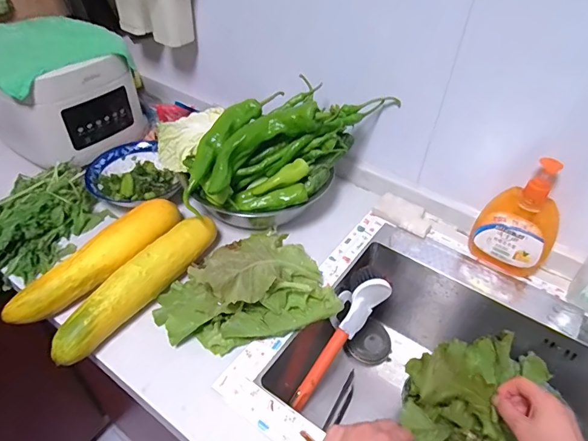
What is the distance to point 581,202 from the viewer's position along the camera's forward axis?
0.598 meters

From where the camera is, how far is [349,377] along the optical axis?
27.70 inches

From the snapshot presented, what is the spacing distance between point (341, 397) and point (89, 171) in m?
0.570

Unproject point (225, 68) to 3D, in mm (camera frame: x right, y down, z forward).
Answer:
(-143, -316, 866)

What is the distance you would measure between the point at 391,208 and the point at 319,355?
0.277m

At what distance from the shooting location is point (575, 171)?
588 mm

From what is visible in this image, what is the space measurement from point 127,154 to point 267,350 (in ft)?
1.512

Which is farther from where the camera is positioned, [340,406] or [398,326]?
[398,326]

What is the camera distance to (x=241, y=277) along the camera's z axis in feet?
1.756

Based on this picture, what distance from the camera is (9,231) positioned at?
0.605 metres

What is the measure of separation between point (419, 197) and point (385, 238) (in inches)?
4.48

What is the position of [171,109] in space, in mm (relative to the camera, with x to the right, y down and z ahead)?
(-244, -220, 827)

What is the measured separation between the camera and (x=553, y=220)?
0.589 meters

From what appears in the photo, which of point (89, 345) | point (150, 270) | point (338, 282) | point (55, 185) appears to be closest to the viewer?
point (89, 345)

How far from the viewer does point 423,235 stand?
69.5cm

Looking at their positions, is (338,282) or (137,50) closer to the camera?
(338,282)

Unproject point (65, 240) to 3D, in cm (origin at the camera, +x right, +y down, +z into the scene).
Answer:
(-36.1, 3.2, 65.6)

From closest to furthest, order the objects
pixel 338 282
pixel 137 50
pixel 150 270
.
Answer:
pixel 150 270 → pixel 338 282 → pixel 137 50

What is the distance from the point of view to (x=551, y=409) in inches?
17.29

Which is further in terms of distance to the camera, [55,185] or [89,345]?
[55,185]

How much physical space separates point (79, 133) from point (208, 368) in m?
0.479

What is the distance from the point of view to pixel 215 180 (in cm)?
59.7

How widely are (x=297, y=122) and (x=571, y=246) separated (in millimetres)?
456
